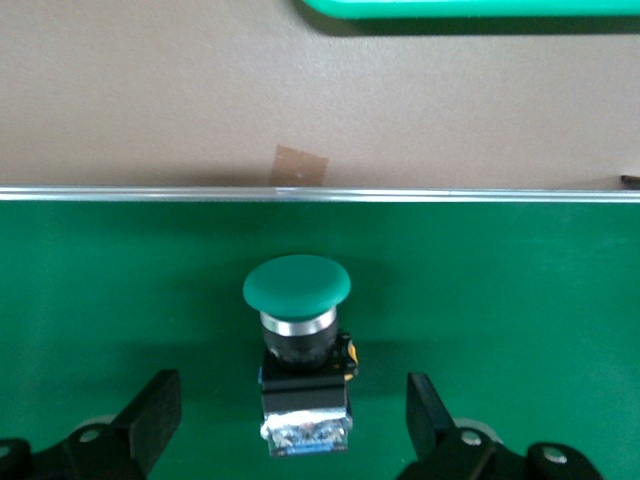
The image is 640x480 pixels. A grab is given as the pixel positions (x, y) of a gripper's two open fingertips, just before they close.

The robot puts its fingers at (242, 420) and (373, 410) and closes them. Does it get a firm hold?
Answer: Yes

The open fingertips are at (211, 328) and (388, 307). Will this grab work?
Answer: Yes

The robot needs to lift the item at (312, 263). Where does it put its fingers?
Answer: [[234, 353], [378, 338]]

